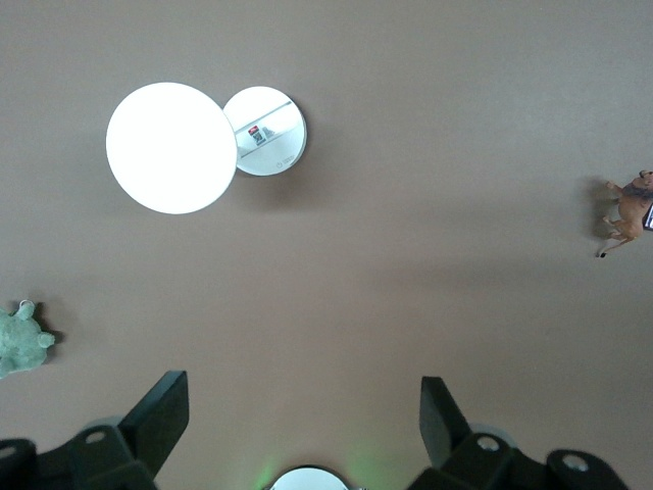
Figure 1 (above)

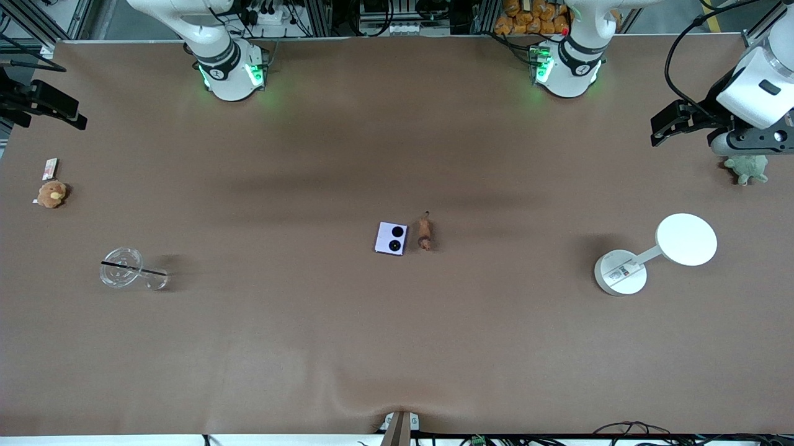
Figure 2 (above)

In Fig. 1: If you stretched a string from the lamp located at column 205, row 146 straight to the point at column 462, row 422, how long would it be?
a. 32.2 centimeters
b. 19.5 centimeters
a.

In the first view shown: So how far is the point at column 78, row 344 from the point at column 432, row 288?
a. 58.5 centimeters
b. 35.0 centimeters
a.

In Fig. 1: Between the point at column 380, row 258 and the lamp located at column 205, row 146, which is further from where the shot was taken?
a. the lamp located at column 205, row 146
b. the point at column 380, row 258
b.

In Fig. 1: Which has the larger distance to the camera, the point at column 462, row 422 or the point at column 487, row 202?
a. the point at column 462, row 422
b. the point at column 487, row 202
b.

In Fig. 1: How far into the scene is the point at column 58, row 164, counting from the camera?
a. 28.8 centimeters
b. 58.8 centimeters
b.

